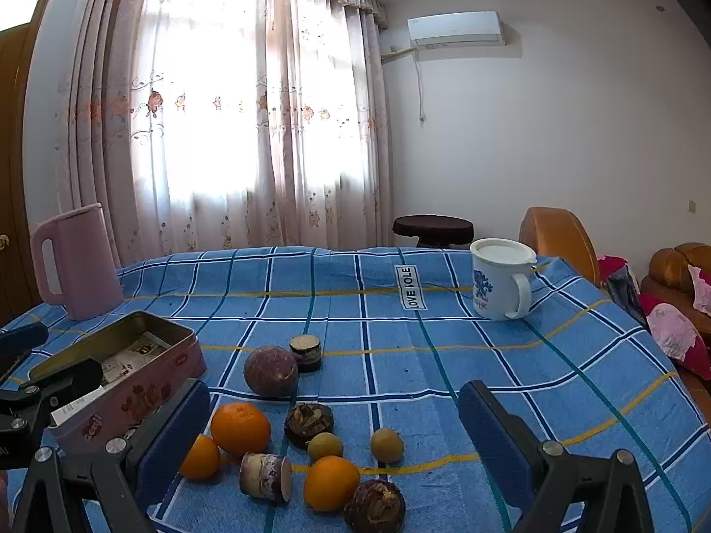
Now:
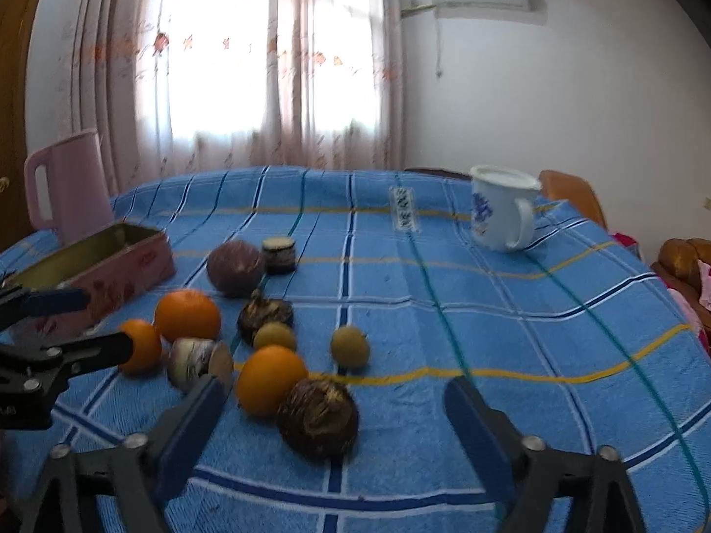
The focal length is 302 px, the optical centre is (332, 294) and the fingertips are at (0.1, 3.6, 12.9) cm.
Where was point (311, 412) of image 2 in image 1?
[372, 509]
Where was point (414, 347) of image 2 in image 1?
[438, 438]
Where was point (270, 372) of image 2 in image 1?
[332, 480]
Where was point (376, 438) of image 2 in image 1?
[416, 514]
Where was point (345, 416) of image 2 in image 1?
[397, 507]
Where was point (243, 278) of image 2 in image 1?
[281, 385]
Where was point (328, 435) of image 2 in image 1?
[385, 522]
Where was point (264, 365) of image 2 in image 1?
[326, 474]
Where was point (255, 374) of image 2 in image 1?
[320, 482]
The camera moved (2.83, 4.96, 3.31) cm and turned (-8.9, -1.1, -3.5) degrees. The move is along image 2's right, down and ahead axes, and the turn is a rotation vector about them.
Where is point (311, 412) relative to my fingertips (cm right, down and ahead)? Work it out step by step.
Match in image 1: (372, 509)
Lens distortion: too large to triangulate
Depth ≈ 12.4 cm
Right of the camera ≈ -0.9 cm
Down from the camera ≈ 5.1 cm
Offset = (right, down, depth) − fingertips = (-0.9, 5.1, 12.4) − (0.1, 3.6, 12.9) = (-1.0, 1.5, -0.5) cm
Would closing now pinch that exact spot? maybe
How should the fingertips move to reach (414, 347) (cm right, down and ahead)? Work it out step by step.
Match in image 1: (438, 438)
Lens distortion: too large to triangulate
Depth ≈ 18.9 cm
Right of the camera ≈ 5.3 cm
Down from the camera ≈ 3.4 cm
Offset = (right, down, depth) − fingertips = (5.3, 3.4, 18.9) − (0.1, 3.6, 12.9) = (5.2, -0.2, 6.0) cm
Would closing now pinch that exact spot? no
